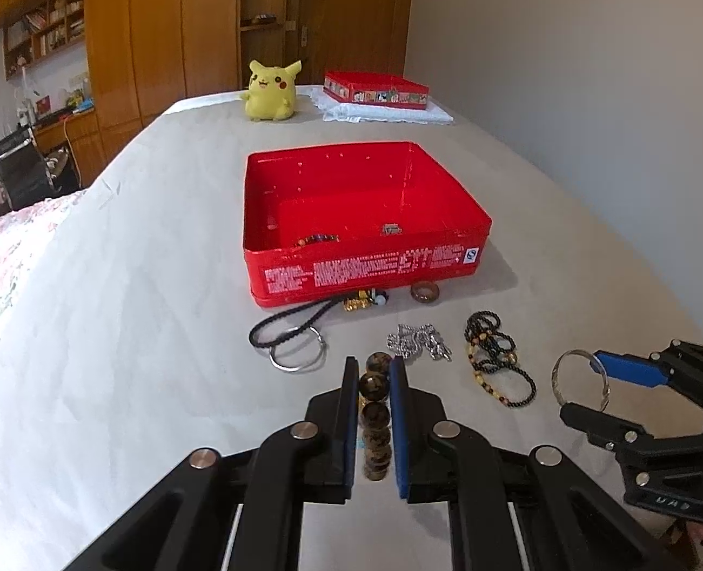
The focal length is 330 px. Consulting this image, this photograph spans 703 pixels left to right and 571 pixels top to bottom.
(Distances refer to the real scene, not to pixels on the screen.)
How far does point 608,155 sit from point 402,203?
0.961 m

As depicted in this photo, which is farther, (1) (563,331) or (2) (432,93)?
(2) (432,93)

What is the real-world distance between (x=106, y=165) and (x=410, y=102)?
228.1 cm

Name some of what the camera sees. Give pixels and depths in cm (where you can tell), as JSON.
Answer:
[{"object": "open red tin box", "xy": [362, 221], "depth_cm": 42.0}, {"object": "white cloth", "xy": [373, 113], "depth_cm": 74.1}, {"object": "black bead string", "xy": [498, 364]}, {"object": "brown wooden bead bracelet", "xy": [375, 415]}, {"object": "bangle", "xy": [581, 379]}, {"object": "silver chain", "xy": [420, 340]}]

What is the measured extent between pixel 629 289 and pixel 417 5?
8.704 ft

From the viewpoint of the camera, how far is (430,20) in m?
1.756

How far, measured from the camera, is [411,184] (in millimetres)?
490

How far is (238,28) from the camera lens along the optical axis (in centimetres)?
151.2

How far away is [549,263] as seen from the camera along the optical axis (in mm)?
373

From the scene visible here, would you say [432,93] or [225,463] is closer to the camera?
[225,463]

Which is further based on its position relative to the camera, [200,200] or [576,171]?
[576,171]

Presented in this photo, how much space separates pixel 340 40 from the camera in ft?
7.056

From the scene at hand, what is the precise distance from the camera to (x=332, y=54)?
2.236m

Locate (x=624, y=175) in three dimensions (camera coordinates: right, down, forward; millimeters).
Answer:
(909, -371, 783)

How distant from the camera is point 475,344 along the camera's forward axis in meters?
0.276

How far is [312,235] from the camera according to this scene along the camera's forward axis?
38.7cm

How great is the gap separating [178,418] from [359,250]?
0.689ft

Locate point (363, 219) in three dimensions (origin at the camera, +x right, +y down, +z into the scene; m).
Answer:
(0.015, -0.086, 0.424)
